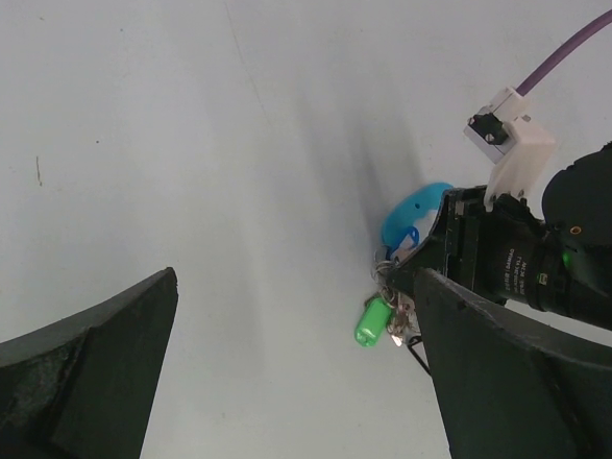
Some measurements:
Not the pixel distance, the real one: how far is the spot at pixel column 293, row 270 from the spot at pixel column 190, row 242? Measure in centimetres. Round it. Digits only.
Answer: 9
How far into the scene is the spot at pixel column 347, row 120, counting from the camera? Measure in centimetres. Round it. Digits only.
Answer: 43
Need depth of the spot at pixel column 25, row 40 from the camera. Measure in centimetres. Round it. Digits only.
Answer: 34
